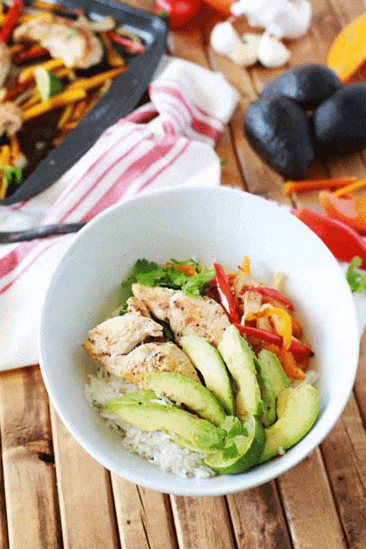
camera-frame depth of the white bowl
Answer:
Roughly 23.9 inches from the viewpoint.
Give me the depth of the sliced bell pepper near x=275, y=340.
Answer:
Approximately 21.5 inches.
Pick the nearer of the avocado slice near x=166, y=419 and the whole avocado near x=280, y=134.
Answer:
The avocado slice is in front.
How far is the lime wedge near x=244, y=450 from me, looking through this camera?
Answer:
I'd say 19.0 inches.
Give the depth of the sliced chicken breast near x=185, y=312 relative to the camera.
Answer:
Roughly 21.5 inches.
